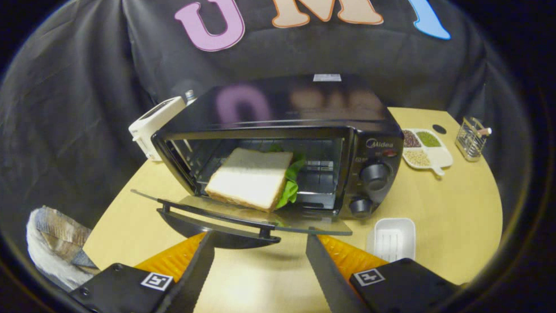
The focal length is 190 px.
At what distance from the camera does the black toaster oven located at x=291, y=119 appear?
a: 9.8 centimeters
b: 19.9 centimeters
b
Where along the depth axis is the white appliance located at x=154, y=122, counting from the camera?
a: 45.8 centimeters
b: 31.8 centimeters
a
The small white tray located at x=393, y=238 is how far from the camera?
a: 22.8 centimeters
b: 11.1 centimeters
a
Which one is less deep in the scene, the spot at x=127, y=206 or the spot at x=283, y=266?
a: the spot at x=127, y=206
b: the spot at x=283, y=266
b
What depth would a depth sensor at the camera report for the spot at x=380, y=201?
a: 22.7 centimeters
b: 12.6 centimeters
a
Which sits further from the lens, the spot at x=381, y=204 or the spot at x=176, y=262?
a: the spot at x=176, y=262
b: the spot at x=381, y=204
b
